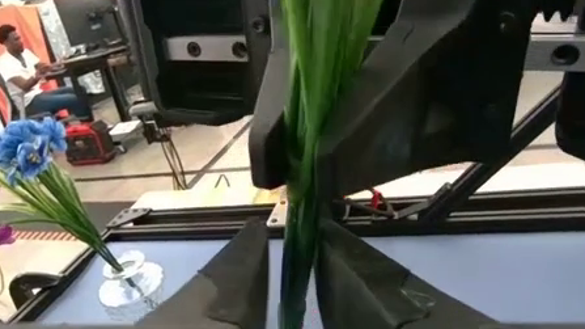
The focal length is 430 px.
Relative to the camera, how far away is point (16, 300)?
0.564m

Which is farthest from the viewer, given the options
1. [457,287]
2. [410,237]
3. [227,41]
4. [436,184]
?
[436,184]

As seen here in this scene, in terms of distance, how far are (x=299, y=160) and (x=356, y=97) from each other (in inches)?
0.66

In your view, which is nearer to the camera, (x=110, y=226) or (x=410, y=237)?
(x=410, y=237)

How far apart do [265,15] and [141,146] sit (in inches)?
162.19

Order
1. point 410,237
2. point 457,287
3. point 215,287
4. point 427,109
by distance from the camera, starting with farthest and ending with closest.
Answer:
point 410,237
point 457,287
point 427,109
point 215,287

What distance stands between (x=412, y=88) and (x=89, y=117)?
14.303 ft

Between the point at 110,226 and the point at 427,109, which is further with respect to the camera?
the point at 110,226

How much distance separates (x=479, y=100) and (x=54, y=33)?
4067 mm

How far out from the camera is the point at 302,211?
8.9cm

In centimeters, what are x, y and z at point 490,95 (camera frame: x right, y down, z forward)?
(5.4, -1.9, 12.1)

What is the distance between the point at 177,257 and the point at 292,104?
1.859ft

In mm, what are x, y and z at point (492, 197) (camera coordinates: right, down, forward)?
(262, 43, 583)

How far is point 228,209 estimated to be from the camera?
0.690 metres

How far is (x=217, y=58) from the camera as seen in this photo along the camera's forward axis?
0.521 feet

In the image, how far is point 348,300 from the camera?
0.253 ft

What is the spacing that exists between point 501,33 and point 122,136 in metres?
4.168

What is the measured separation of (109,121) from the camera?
4137 millimetres

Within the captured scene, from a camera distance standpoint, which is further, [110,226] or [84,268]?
[110,226]

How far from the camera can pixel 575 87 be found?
138 millimetres

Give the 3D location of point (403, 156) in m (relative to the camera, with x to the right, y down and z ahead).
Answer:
(0.025, -0.002, 0.099)

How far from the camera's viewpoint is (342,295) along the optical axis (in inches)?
3.16

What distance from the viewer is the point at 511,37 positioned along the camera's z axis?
4.48 inches
